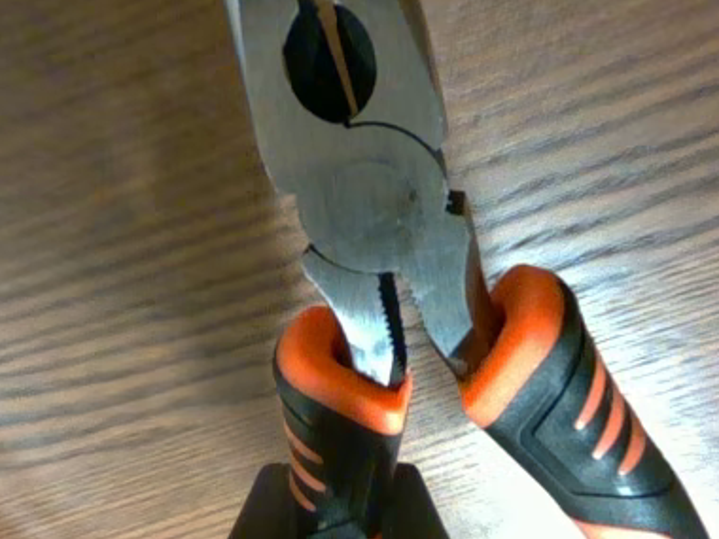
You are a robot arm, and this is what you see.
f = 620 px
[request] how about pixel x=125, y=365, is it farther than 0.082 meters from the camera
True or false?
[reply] true
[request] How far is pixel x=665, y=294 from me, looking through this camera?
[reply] 0.124 meters
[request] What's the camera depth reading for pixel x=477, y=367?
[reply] 0.072 meters
